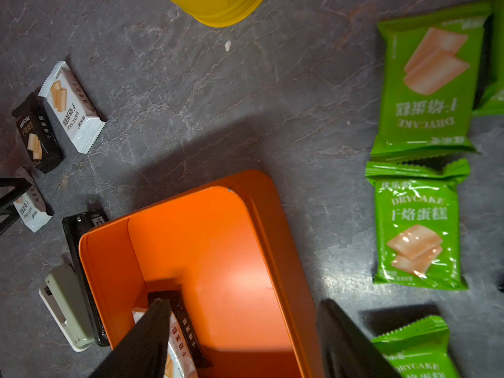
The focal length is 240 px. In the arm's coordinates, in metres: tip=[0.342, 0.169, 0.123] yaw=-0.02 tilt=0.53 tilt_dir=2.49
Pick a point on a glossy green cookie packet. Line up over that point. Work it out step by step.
Glossy green cookie packet: pixel (412, 347)
Where the gripper would land: (300, 225)
Gap right in the picture ≈ 0.081 m
Gap up in the picture ≈ -0.065 m
Picture right, in the arm's axes = (cos(yaw), sin(yaw)) = (cos(-0.02), sin(-0.02)) = (1.000, -0.020)
Picture up, in the arm's axes = (-sin(yaw), cos(yaw)) = (0.020, 1.000)
Move = gap right × picture right + gap up × picture up = 0.081 × (1.000, -0.020) + (-0.065) × (0.020, 1.000) = (0.080, -0.067) m
Target = tip + move = (0.342, 0.169) + (0.080, -0.067) = (0.422, 0.102) m
Length of the move = √(0.080² + (-0.067)²) = 0.104 m
Lined up to begin with (within 0.02 m)? 0.104 ≥ 0.02, so no
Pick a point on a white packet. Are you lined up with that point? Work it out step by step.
White packet: pixel (31, 208)
Where the gripper would land: (300, 225)
Gap right in the picture ≈ -0.363 m
Gap up in the picture ≈ -0.025 m (as if seen from straight overhead; perspective puts the point's pixel above the landing spot)
Picture right, in the arm's axes = (cos(yaw), sin(yaw)) = (cos(-0.02), sin(-0.02)) = (1.000, -0.020)
Picture up, in the arm's axes = (-sin(yaw), cos(yaw)) = (0.020, 1.000)
Move = gap right × picture right + gap up × picture up = -0.363 × (1.000, -0.020) + (-0.025) × (0.020, 1.000) = (-0.363, -0.018) m
Target = tip + move = (0.342, 0.169) + (-0.363, -0.018) = (-0.021, 0.151) m
Length of the move = √((-0.363)² + (-0.018)²) = 0.363 m
Lined up (within 0.02 m)? 0.363 ≥ 0.02, so no
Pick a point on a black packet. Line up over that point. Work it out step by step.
Black packet: pixel (34, 125)
Where the gripper would land: (300, 225)
Gap right in the picture ≈ -0.326 m
Gap up in the picture ≈ 0.080 m
Picture right, in the arm's axes = (cos(yaw), sin(yaw)) = (cos(-0.02), sin(-0.02)) = (1.000, -0.020)
Picture up, in the arm's axes = (-sin(yaw), cos(yaw)) = (0.020, 1.000)
Move = gap right × picture right + gap up × picture up = -0.326 × (1.000, -0.020) + 0.080 × (0.020, 1.000) = (-0.324, 0.087) m
Target = tip + move = (0.342, 0.169) + (-0.324, 0.087) = (0.018, 0.256) m
Length of the move = √((-0.324)² + 0.087²) = 0.335 m
Lined up to begin with (within 0.02 m)? 0.335 ≥ 0.02, so no
